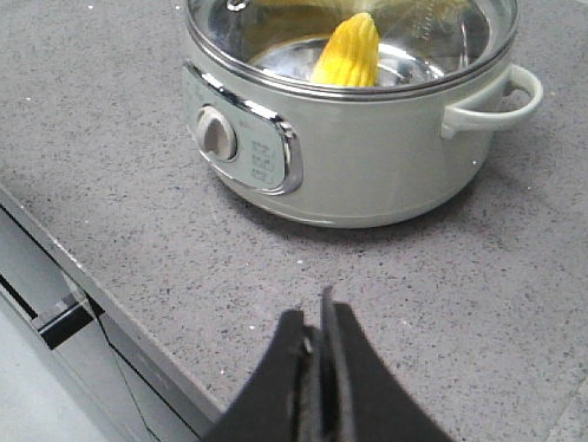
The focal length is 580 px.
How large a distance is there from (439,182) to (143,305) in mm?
220

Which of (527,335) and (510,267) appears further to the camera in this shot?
(510,267)

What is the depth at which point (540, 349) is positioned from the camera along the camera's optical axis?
378 millimetres

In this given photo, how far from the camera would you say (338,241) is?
0.438 metres

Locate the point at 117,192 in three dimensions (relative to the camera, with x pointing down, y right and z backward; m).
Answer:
(-0.024, -0.143, -0.474)

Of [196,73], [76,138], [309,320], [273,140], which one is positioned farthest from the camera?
[76,138]

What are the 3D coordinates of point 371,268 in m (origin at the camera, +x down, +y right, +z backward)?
(0.034, 0.056, -0.421)

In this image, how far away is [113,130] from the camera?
528 mm

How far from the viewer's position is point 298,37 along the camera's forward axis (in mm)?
508

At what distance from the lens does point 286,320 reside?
0.106 m

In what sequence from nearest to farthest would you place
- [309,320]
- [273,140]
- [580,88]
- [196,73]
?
[309,320] → [273,140] → [196,73] → [580,88]

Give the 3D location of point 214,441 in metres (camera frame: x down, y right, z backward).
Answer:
(0.027, -0.010, -0.073)

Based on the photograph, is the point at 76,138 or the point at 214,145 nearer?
the point at 214,145

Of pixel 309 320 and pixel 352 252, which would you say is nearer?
pixel 309 320

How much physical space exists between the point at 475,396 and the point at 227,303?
16.9 centimetres

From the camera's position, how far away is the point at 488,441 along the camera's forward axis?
33.9 cm

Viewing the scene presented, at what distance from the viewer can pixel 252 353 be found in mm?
377

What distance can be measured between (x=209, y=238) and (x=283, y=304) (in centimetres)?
8.2

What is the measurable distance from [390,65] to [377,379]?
452 millimetres

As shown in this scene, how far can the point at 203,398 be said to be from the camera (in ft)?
1.190

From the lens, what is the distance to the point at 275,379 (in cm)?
8.7

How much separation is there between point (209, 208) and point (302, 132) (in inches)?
5.37

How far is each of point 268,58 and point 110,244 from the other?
0.201 metres
